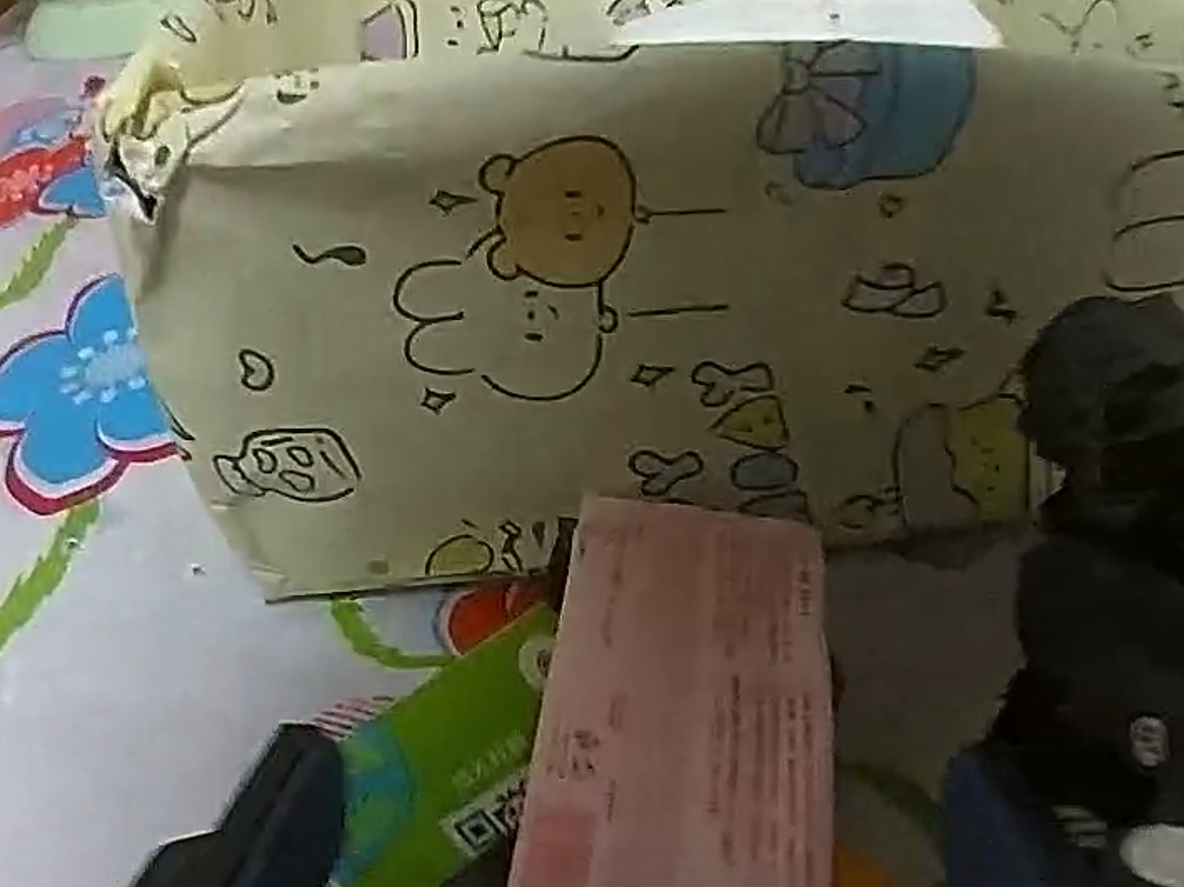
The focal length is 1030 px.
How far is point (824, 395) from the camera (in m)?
0.156
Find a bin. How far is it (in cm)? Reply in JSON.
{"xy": [711, 277], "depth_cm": 13.7}
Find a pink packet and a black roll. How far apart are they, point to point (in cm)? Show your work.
Pink packet: at (677, 794), depth ≈ 11.9 cm
Black roll: at (1136, 427), depth ≈ 11.0 cm
Difference in the image plane ≈ 6.9 cm
Depth difference = 11.9 − 11.0 = 0.9 cm
Straight-line distance = √(difference in the image plane² + depth difference²) = √(6.9² + 0.9²) = 7.0 cm
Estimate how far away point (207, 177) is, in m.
0.112
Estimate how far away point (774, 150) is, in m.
0.122
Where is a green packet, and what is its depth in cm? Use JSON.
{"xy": [444, 777], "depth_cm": 13.0}
